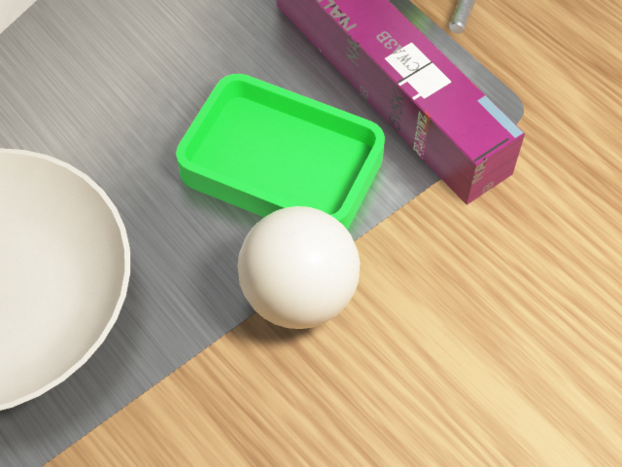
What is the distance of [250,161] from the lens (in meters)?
0.659

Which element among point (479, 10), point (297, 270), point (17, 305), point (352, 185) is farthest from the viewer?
point (479, 10)

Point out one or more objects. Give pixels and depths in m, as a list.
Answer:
- ball (298, 268): 0.554 m

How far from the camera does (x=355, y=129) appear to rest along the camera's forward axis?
0.659 metres

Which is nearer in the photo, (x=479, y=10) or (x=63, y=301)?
(x=63, y=301)

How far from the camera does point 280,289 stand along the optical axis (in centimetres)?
55.8

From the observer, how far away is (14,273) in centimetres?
61.9

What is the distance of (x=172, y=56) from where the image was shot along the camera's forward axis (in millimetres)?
704

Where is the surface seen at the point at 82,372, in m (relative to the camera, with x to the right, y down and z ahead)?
(-0.126, 0.076, 0.593)

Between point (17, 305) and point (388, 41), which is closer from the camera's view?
point (17, 305)

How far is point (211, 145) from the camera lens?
0.665m

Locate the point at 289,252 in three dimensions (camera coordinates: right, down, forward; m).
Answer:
(-0.011, 0.010, 0.556)

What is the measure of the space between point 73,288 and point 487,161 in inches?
9.74

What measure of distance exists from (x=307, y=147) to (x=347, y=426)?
18.0 cm

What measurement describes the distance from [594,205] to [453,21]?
156mm

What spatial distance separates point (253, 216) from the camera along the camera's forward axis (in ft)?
2.110

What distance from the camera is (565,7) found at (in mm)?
727

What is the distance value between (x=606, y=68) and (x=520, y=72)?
0.186ft
